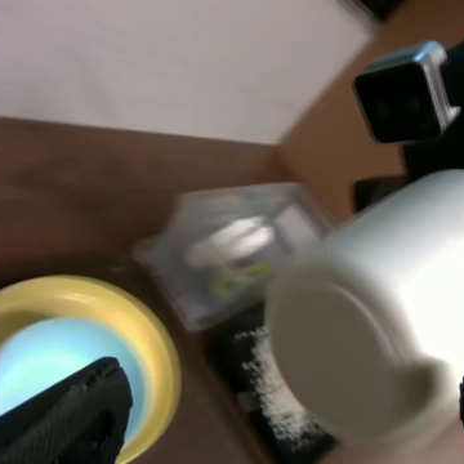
Give the along-axis distance from the fingertip plane to the yellow plate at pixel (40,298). I need it in centimetres.
25.4 cm
Does reaching the yellow plate mean moving the hand left or right?
left
